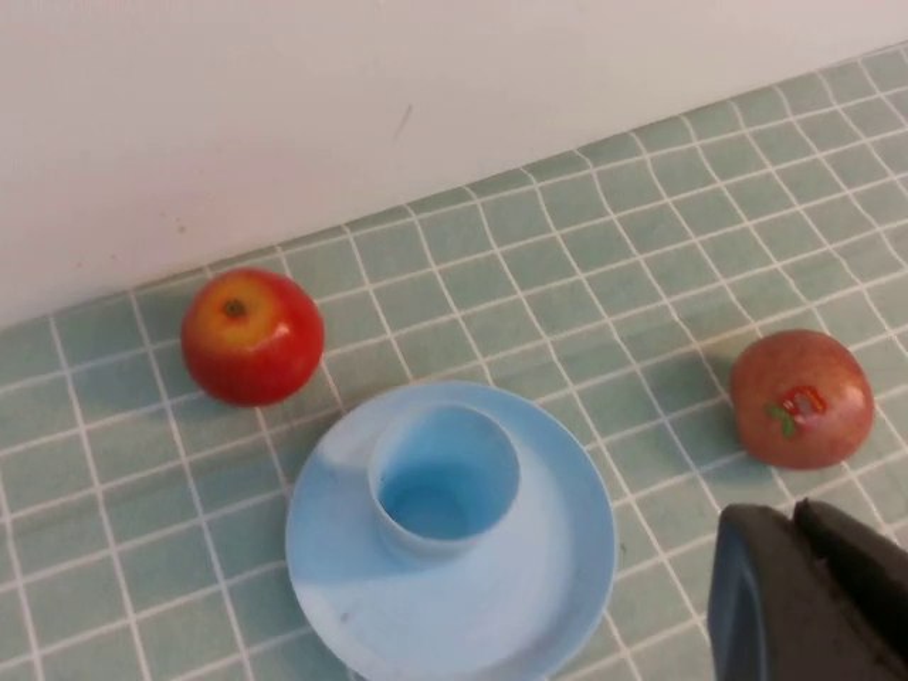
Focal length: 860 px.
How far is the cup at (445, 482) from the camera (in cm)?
46.5
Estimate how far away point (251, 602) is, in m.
0.476
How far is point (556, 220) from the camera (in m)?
0.640
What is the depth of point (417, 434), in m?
0.483
